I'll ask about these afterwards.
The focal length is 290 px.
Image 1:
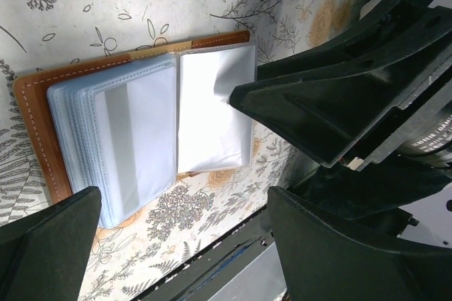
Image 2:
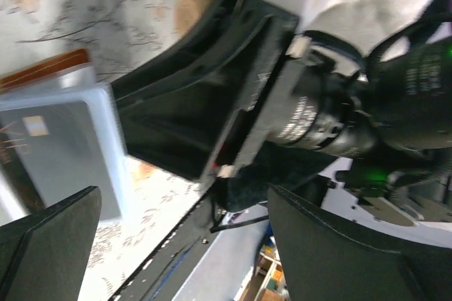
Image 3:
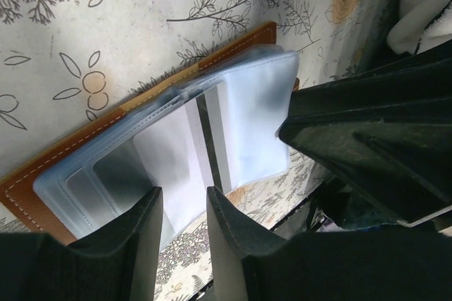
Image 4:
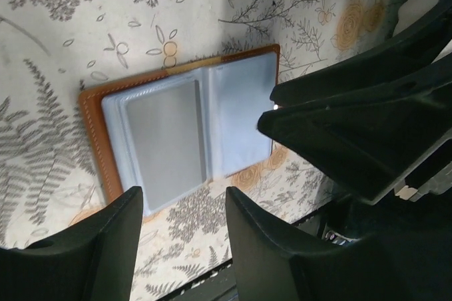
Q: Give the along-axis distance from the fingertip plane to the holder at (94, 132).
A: 4cm.
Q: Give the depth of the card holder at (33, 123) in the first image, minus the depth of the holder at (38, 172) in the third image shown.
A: 2cm.
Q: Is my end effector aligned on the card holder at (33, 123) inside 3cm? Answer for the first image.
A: Nope.
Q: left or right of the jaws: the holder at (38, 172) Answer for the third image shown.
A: Left.
